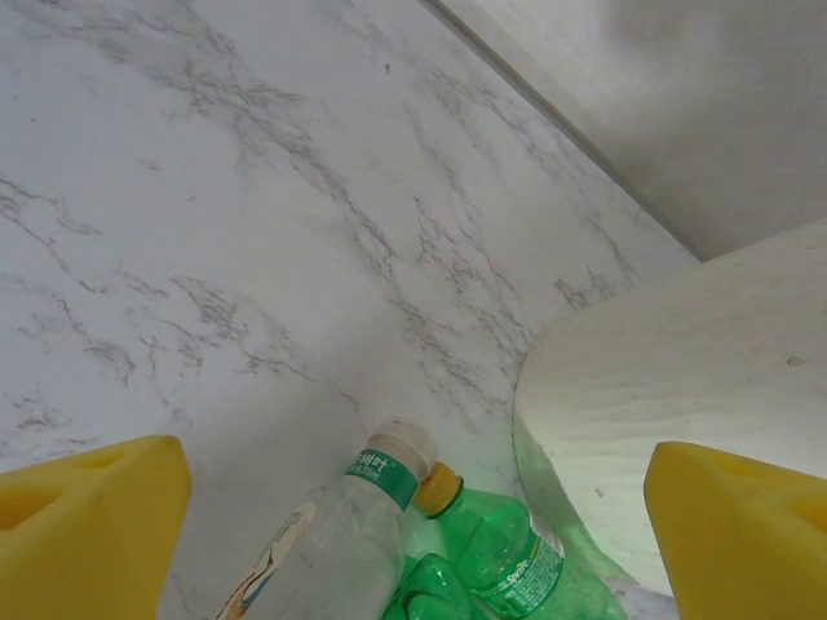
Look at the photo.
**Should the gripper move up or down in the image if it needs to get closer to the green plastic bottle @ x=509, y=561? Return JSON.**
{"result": "down"}

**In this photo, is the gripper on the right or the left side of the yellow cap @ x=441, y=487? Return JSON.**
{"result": "left"}

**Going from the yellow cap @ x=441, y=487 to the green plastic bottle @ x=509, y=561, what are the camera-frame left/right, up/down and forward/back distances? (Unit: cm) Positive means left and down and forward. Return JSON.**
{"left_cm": -3.9, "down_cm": 3.9, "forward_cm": -1.2}

